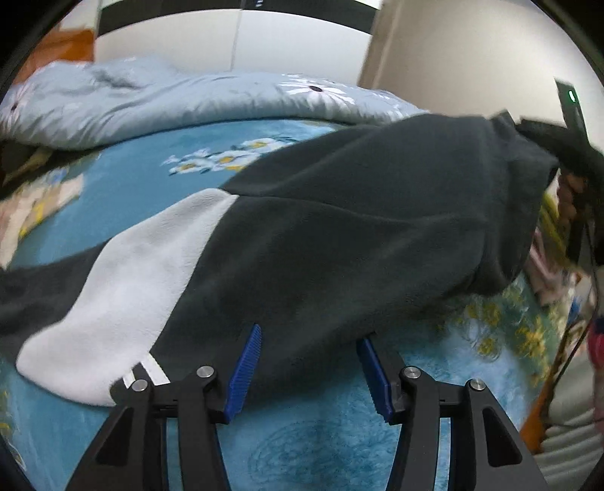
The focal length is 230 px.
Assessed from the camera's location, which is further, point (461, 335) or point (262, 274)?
point (461, 335)

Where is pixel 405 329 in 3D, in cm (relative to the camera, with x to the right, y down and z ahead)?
(8.8, 5.5, 18.6)

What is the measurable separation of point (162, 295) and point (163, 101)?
53.9cm

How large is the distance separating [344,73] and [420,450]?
210.3 centimetres

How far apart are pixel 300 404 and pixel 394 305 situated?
0.307 feet

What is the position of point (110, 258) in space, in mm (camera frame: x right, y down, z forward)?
(-167, -7, 146)

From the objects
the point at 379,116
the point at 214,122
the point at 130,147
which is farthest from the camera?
the point at 379,116

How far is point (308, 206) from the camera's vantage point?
0.14 meters

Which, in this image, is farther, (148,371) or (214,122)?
(214,122)

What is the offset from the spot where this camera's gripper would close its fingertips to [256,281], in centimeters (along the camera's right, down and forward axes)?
(-2.9, -2.6, 0.4)

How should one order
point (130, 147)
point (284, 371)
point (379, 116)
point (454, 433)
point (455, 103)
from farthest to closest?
1. point (455, 103)
2. point (379, 116)
3. point (130, 147)
4. point (284, 371)
5. point (454, 433)

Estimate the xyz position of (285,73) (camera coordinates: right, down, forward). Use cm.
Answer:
(-14.6, -142.3, 126.5)

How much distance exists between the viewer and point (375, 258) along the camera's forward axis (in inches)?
4.70

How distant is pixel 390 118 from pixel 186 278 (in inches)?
27.10

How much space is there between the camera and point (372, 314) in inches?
4.00

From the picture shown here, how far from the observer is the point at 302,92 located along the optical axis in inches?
18.70

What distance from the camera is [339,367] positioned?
15.4cm

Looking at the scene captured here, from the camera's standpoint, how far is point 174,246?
0.521 feet

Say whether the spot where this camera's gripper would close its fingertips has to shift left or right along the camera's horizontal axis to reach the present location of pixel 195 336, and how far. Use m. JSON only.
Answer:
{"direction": "left", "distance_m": 0.070}

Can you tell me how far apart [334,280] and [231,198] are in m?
0.10

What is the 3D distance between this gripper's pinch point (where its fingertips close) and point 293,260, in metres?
0.04

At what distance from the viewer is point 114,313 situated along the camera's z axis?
0.416 ft

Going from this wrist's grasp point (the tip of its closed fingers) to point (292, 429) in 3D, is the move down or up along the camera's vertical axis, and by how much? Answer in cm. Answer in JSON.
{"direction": "down", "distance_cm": 7.2}

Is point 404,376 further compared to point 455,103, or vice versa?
point 455,103

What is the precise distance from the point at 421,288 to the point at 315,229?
0.219 feet

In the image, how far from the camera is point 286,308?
129mm

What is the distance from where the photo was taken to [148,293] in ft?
0.47
